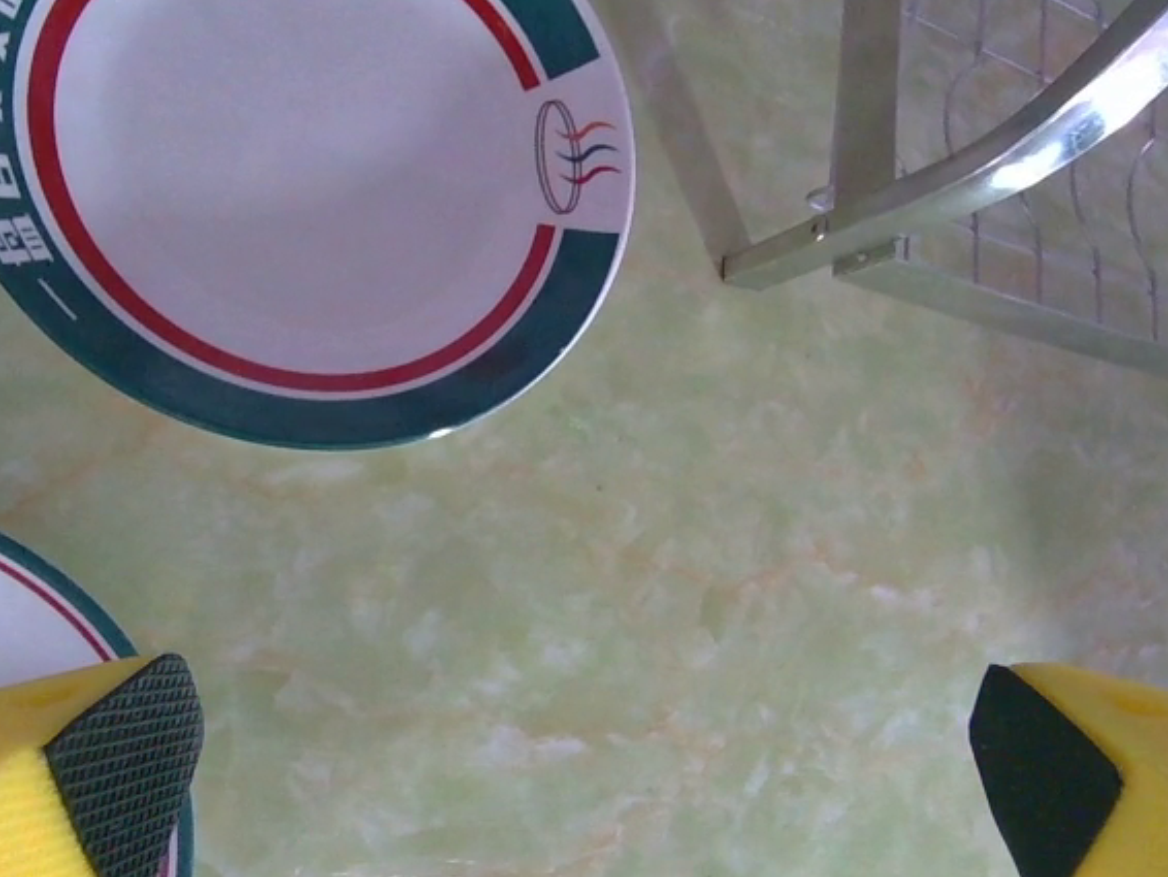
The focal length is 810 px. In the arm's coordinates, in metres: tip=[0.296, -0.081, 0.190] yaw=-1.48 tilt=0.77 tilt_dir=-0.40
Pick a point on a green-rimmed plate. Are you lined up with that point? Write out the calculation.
Green-rimmed plate: at (292, 159)
Going straight down, the gripper lands at: (355, 568)
Offset right in the picture ~ -0.027 m
Offset up in the picture ~ 0.126 m
Picture right, in the arm's axes = (cos(yaw), sin(yaw)) = (cos(-1.48), sin(-1.48)) = (0.091, -0.996)
Picture up, in the arm's axes = (-sin(yaw), cos(yaw)) = (0.996, 0.091)
Move = offset right * picture right + offset up * picture up = -0.027 * (0.091, -0.996) + 0.126 * (0.996, 0.091) = (0.123, 0.038) m
Goal = tip + move = (0.296, -0.081) + (0.123, 0.038) = (0.419, -0.043) m
Distance to move = sqrt(0.123**2 + 0.038**2) = 0.129 m
Lined up (within 0.02 m)? 0.129 >= 0.02, so no
